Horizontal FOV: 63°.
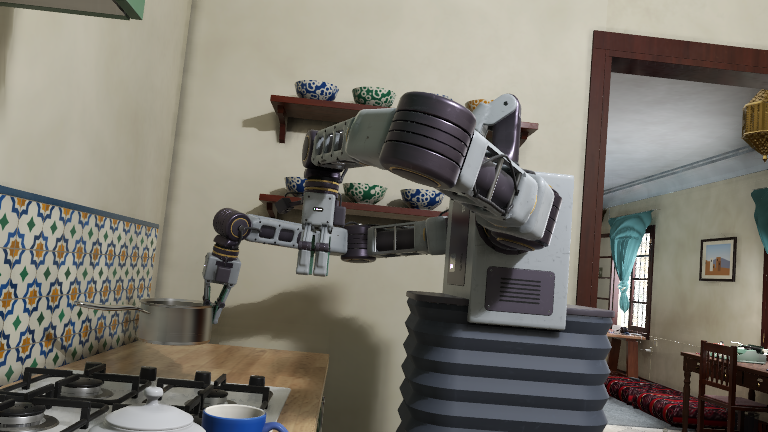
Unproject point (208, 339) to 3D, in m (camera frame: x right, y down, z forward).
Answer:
(-0.425, 0.299, 1.507)

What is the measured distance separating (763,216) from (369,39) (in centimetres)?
506.6

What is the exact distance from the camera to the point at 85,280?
1.57 metres

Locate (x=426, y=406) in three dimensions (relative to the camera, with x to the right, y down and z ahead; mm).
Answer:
(79, 355, 1162)

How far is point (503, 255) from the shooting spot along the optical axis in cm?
116.0

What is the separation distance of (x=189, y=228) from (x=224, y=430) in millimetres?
1534

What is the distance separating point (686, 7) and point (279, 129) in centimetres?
161.3

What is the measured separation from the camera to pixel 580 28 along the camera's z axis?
7.696ft

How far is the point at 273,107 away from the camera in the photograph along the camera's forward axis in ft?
6.99

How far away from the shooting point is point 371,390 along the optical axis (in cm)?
218.2

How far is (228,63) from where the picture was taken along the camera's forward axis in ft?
7.39

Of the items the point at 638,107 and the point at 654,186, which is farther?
the point at 654,186

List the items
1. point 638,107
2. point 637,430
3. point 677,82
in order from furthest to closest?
point 637,430 → point 638,107 → point 677,82

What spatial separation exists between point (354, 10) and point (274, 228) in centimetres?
107.0

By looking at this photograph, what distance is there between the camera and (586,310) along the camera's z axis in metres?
1.17

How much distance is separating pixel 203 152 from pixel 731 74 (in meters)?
2.02

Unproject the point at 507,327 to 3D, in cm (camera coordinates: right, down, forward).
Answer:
(23.2, 21.0, 117.2)

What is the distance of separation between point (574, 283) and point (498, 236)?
4.301ft

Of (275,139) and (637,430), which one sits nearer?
(275,139)

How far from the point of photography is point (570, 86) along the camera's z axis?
2.32 meters

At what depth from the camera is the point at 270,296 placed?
86.20 inches

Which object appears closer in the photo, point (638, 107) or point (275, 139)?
point (275, 139)

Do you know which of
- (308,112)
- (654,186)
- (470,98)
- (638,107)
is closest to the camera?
(308,112)
